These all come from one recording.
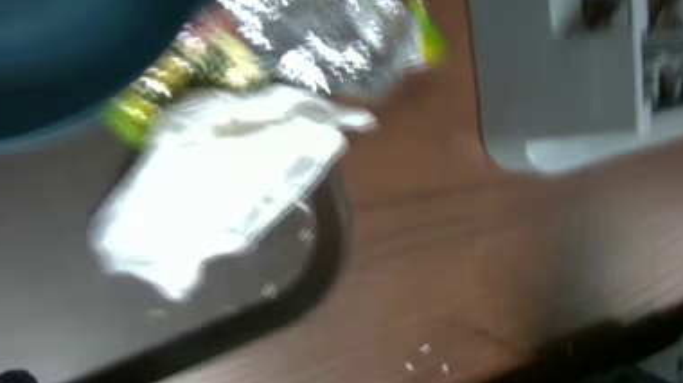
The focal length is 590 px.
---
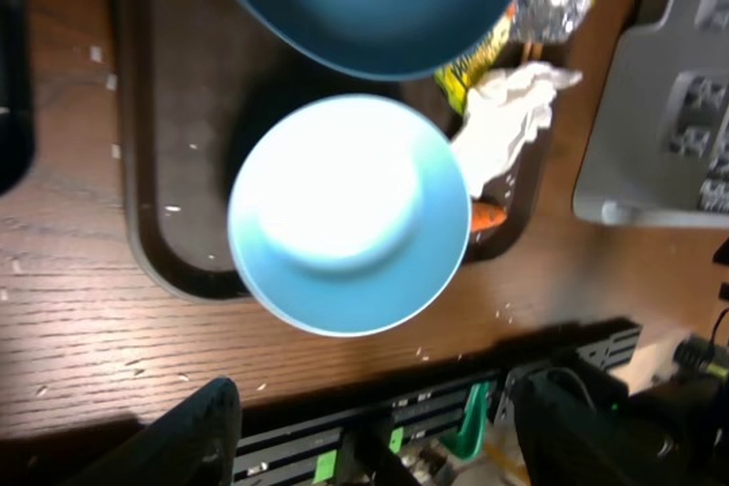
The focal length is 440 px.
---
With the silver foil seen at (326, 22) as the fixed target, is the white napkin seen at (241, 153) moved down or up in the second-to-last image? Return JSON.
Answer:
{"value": "up"}
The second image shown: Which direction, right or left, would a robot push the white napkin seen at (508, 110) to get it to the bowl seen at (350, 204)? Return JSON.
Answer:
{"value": "left"}
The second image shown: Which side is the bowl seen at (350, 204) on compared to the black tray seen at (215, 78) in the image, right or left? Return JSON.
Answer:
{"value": "right"}
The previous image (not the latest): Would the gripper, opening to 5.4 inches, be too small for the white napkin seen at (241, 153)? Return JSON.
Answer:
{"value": false}
